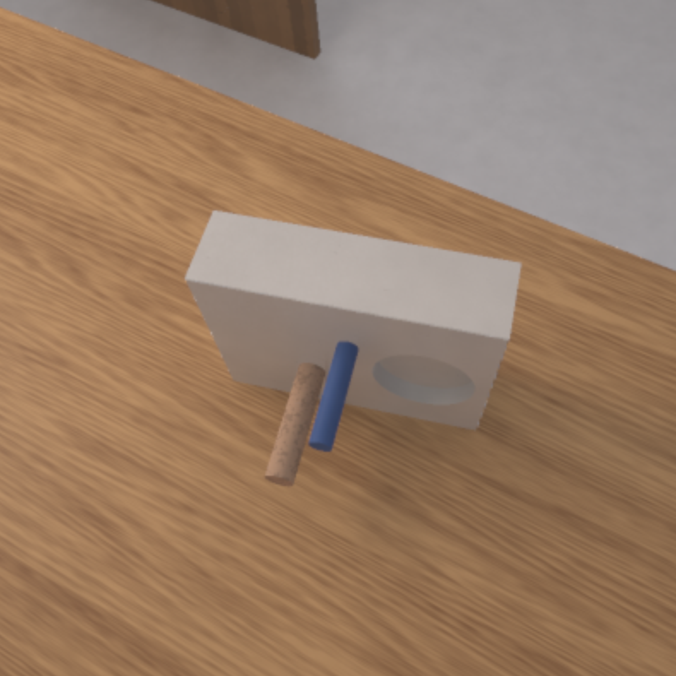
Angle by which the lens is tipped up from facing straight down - 30°
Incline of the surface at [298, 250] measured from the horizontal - 0°
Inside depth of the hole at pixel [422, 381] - 0.009 m
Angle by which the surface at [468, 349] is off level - 90°
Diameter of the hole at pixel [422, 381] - 0.048 m
